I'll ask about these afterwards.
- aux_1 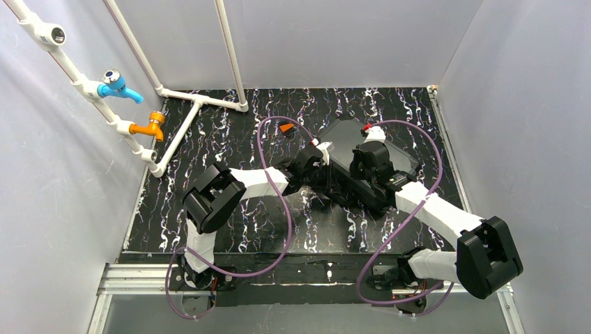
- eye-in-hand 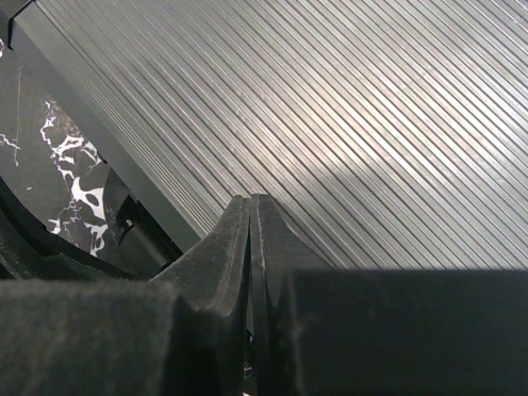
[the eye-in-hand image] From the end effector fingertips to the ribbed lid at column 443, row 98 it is 70 millimeters.
